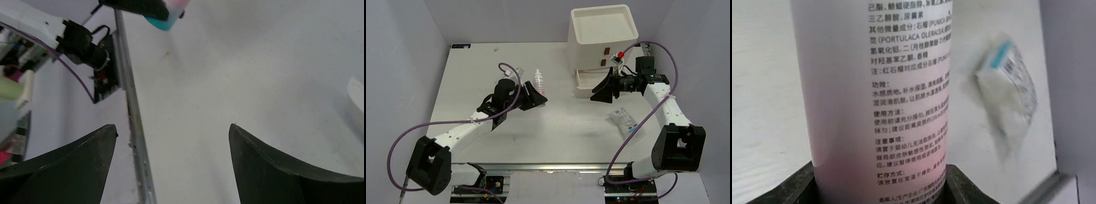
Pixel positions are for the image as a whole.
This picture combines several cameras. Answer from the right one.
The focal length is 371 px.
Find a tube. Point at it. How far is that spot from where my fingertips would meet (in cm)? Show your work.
Where the fingertips would meet: at (883, 171), depth ~ 14.9 cm
Tube: at (877, 70), depth ~ 8.7 cm
Forward = object depth - fingertip depth = 8.7 - 14.9 = -6.2 cm
Right of the fingertips ~ 0.1 cm
Down from the fingertips ~ -3.0 cm
Straight-line distance = sqrt(forward**2 + right**2 + down**2) = sqrt((-6.2)**2 + 0.1**2 + (-3.0)**2) = 6.9 cm
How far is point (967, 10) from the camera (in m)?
0.479
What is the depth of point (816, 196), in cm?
12.1
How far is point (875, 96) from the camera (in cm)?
8.9
